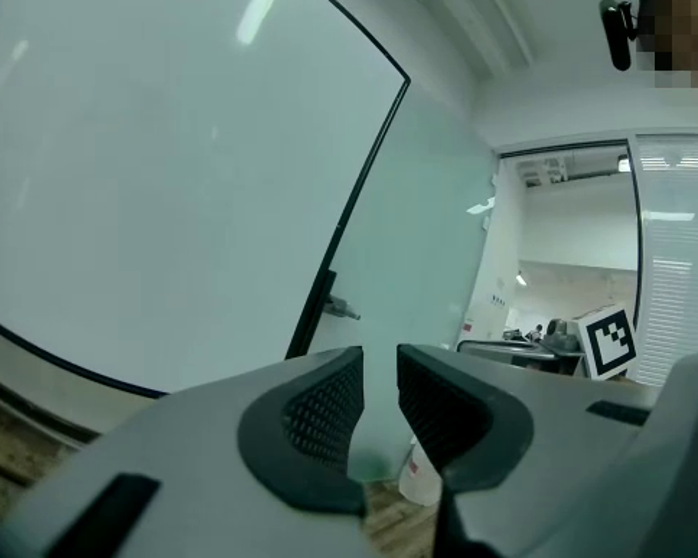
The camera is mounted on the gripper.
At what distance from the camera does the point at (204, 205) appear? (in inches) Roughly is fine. 12 in
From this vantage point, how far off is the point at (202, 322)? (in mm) 332 mm
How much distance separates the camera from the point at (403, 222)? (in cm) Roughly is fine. 99 cm
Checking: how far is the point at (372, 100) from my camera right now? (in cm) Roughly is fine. 40 cm
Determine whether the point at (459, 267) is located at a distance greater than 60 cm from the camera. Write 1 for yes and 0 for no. 1
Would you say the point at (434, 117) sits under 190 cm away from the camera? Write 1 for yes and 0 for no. 1
